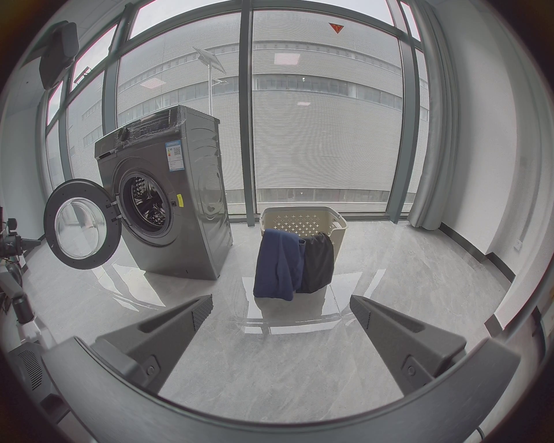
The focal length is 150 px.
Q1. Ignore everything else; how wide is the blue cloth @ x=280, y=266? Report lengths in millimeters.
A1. Roughly 190 millimeters.

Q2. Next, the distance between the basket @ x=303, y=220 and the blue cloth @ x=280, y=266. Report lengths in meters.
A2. It comes to 0.341 meters.

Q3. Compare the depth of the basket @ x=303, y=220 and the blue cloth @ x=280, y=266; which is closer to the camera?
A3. The blue cloth.

